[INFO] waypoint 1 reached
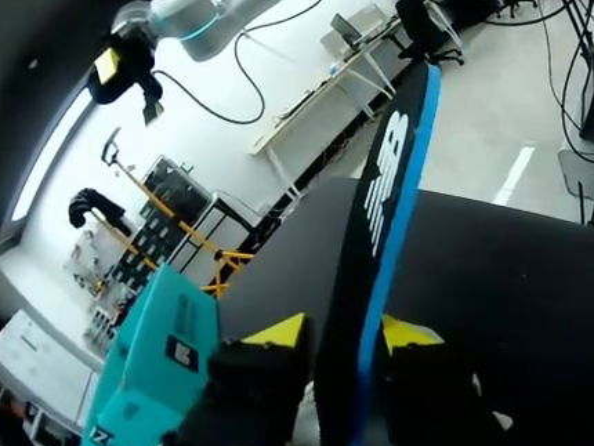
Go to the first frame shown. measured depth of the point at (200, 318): 0.54 metres.
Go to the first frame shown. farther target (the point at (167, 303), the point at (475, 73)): The point at (475, 73).
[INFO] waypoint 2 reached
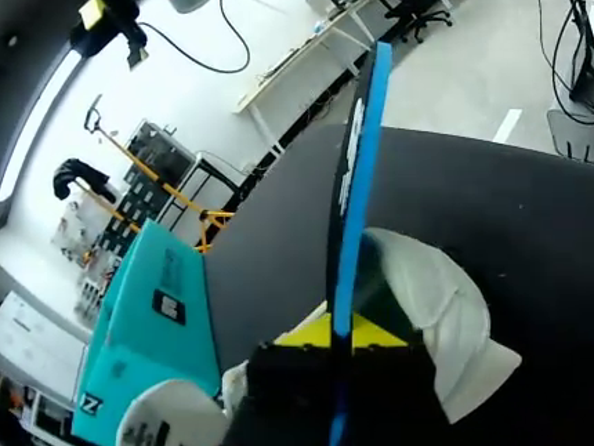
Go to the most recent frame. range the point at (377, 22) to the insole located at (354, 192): 3.68 metres.
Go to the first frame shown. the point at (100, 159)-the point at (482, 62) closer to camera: The point at (482, 62).
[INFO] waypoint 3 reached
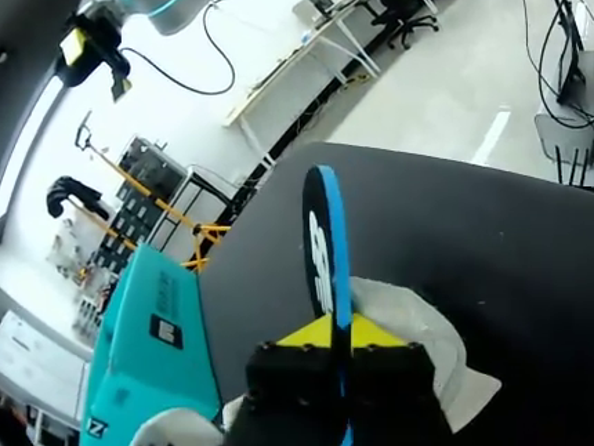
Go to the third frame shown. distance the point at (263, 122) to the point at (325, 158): 2.74 metres.
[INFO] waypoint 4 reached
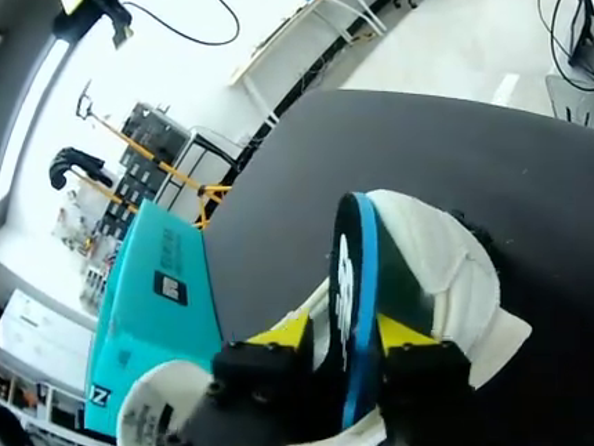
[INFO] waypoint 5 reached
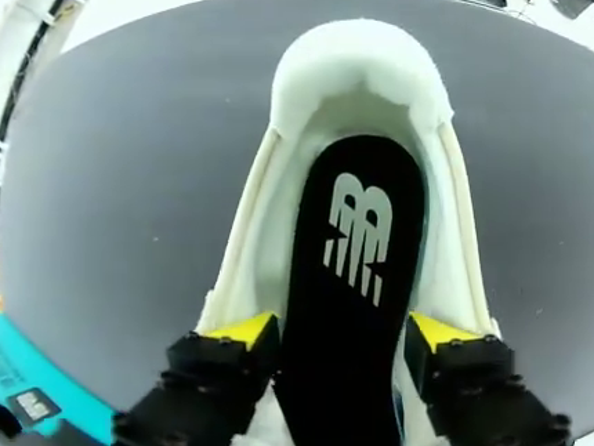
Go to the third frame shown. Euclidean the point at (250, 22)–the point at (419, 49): 1.76 metres.
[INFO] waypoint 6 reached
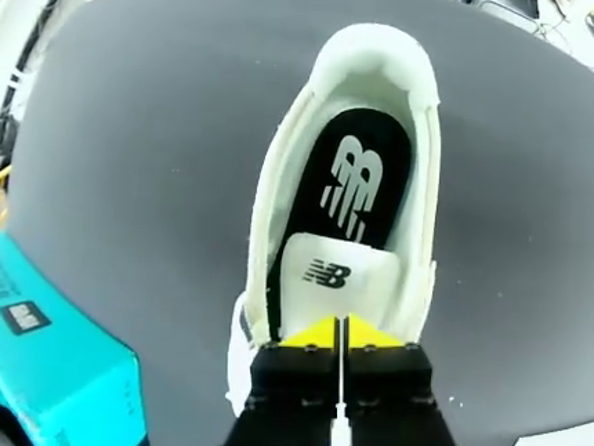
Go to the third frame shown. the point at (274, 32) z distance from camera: 2.65 metres.
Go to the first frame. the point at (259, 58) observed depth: 2.72 metres.
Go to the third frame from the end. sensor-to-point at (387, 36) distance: 2.23 metres.
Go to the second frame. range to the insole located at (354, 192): 0.09 metres.
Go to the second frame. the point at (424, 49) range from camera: 2.22 metres.
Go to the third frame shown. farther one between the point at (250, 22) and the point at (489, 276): The point at (250, 22).
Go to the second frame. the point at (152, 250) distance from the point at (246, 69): 2.71 metres.
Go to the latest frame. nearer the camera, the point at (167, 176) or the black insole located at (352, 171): The black insole located at (352, 171).
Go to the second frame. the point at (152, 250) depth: 0.50 metres.
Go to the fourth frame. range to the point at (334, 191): 0.34 metres.
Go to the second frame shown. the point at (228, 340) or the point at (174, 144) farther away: The point at (174, 144).
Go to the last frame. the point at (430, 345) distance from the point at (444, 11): 0.29 metres.
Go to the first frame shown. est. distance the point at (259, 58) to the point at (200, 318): 2.91 metres.
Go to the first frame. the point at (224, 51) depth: 2.62 metres.
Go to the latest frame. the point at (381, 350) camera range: 0.08 metres.
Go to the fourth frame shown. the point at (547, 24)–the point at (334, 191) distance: 1.85 metres.
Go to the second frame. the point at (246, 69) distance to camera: 2.66 metres.
